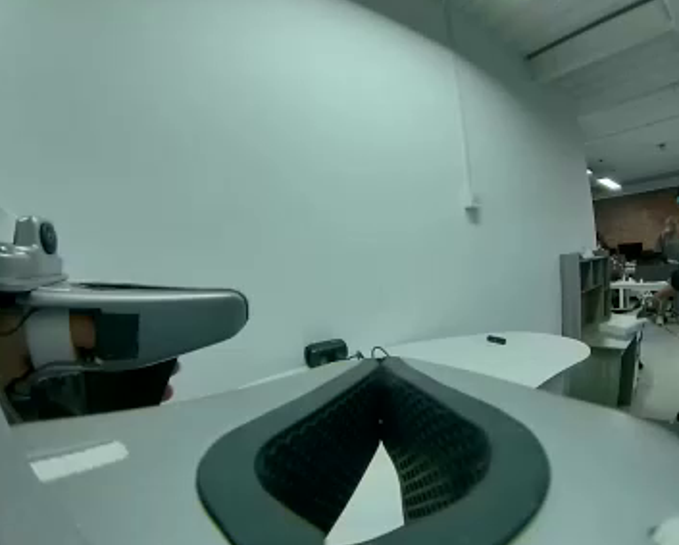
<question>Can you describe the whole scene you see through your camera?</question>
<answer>I see an indoor workspace with a large plain wall and a white table with a rounded end in front of it. A dark-rimmed gripper part fills the bottom of the view, and a grey device with a hand partly visible behind it is on the left. On the right, past a shelving unit, the room opens into a busier area with desks and a ceiling light.</answer>
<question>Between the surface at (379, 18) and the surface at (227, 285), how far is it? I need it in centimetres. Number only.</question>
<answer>125.5</answer>
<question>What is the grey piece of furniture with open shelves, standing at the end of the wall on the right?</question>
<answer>It is a grey shelving unit.</answer>
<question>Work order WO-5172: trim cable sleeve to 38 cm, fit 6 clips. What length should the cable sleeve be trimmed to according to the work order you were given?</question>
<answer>The cable sleeve should be trimmed to 38 cm.</answer>
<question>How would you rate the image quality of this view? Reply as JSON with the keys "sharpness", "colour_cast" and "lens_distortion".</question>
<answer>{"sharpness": "slightly soft", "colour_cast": "greenish", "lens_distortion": "wide-angle curvature"}</answer>
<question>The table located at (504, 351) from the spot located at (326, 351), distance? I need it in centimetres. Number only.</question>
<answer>57.0</answer>
